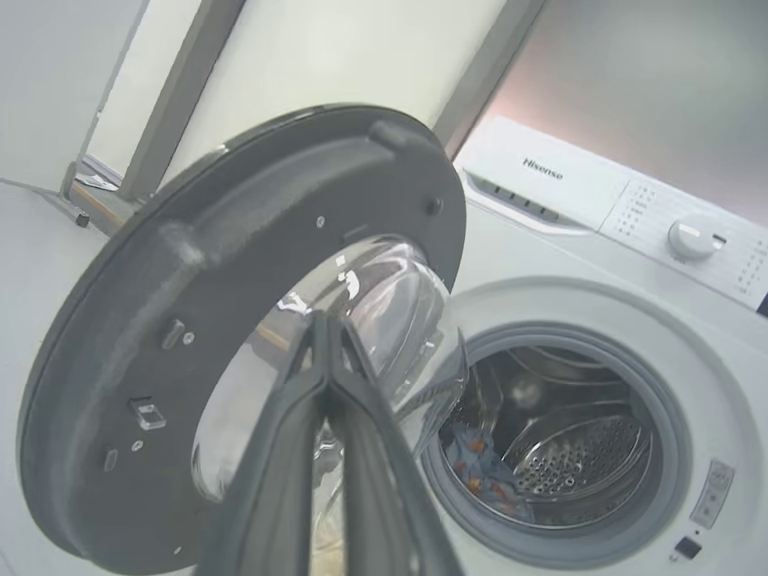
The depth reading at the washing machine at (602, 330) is 48.6 centimeters.
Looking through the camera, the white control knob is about 42.7 centimeters away.
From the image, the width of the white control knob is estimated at 5.3 centimeters.
